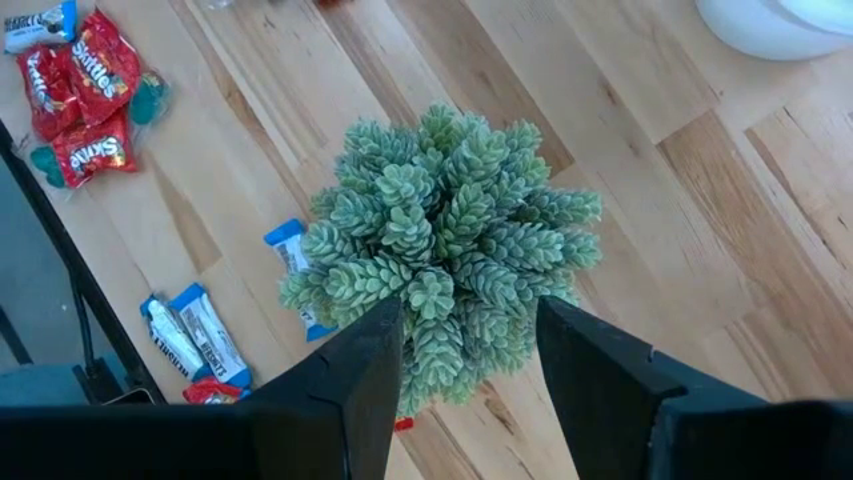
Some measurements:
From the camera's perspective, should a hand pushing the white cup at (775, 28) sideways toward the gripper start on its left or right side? right
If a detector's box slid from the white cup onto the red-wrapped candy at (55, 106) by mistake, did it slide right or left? left
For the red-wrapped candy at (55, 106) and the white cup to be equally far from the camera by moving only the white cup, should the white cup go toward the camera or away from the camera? away from the camera
